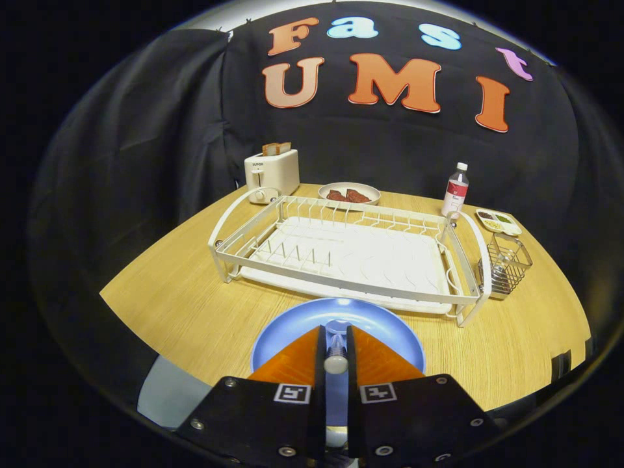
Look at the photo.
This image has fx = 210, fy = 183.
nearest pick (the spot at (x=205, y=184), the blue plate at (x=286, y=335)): The blue plate at (x=286, y=335)
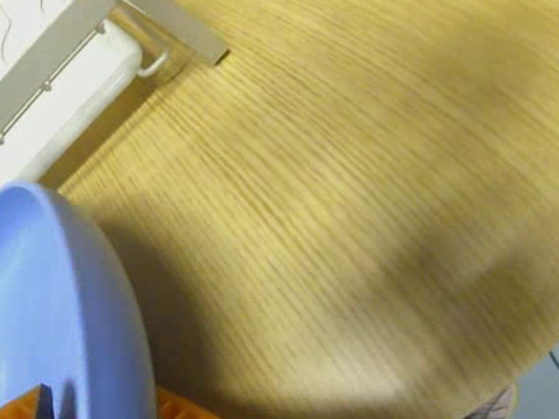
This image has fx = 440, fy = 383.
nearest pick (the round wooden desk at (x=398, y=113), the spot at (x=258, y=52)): The round wooden desk at (x=398, y=113)
